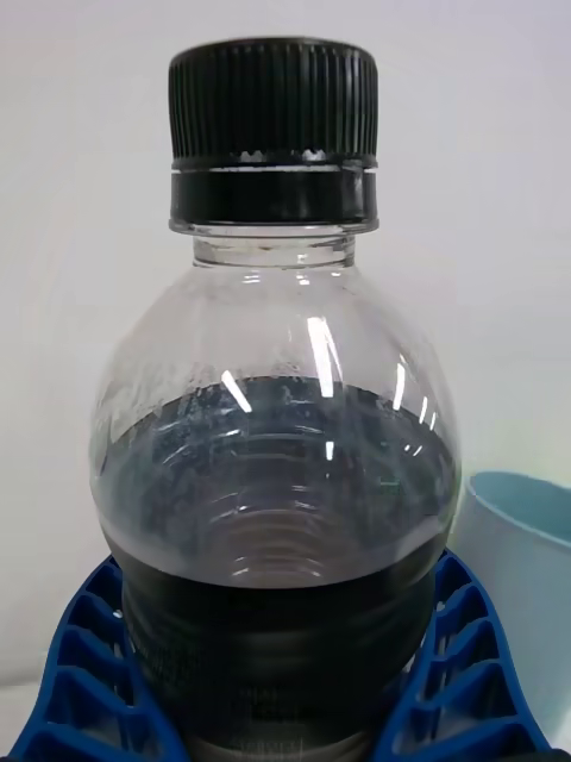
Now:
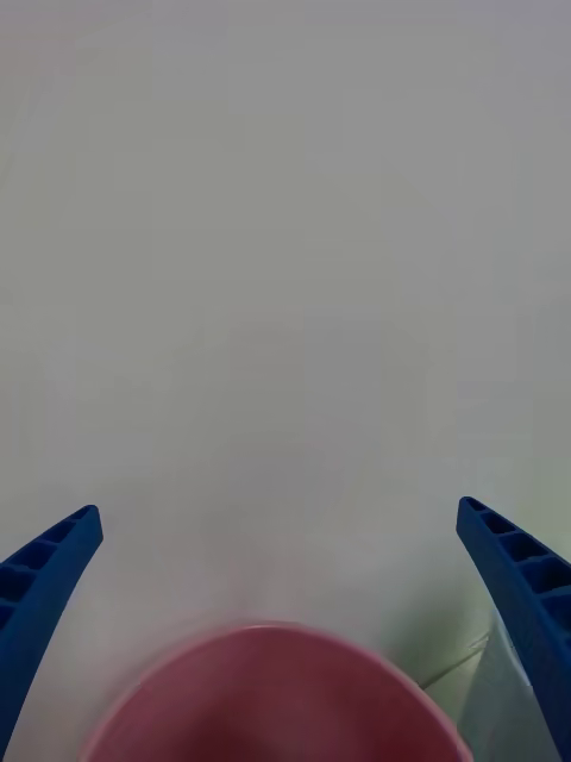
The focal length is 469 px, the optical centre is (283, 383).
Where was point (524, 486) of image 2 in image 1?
[493, 432]
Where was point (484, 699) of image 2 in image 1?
[456, 530]
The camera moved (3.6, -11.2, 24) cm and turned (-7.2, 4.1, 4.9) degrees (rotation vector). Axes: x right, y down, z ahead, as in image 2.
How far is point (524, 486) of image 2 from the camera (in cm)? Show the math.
In image 1: (493, 432)
Lens distortion: small
With the camera's turn undone = (493, 432) rotated by (7.2, -4.1, -4.9) degrees = (454, 356)
Disparity in y = 356 − 486 = -130 px
Pixels from centre = 356 − 383 = -27 px
Depth = (focal length × move down − pixels from centre × move ahead) / disparity = (469 × (-11.2) − (-27) × 24) / (-130) = (-5252.8 − (-648)) / (-130) = -4604.8 / (-130) = 35.4 cm
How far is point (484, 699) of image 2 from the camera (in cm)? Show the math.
In image 1: (456, 530)
Lens distortion: small
With the camera's turn undone = (456, 530) rotated by (7.2, -4.1, -4.9) degrees = (423, 452)
Disparity in y = 452 − 699 = -247 px
Pixels from centre = 452 − 383 = 69 px
Depth = (focal length × move down − pixels from centre × move ahead) / disparity = (469 × (-11.2) − 69 × 24) / (-247) = (-5252.8 − 1656) / (-247) = -6908.8 / (-247) = 28.0 cm
